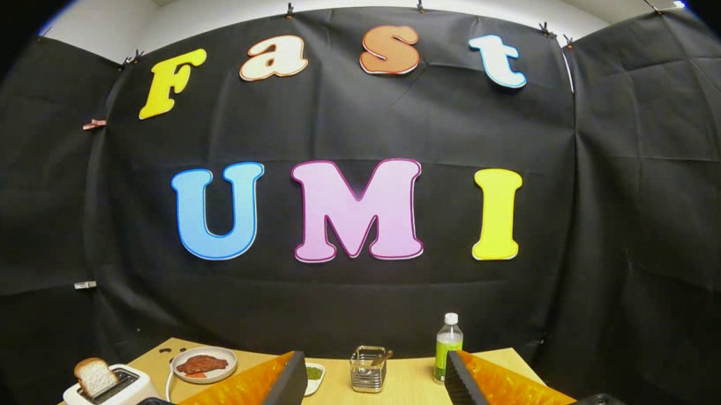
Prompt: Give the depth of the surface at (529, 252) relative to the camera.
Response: approximately 79.3 cm

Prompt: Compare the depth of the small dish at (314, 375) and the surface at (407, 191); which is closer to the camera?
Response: the small dish at (314, 375)

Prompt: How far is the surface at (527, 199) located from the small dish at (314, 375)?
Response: approximately 85.1 cm

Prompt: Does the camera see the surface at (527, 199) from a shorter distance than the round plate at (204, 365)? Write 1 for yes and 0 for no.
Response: 0

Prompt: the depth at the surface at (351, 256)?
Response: approximately 79.7 cm

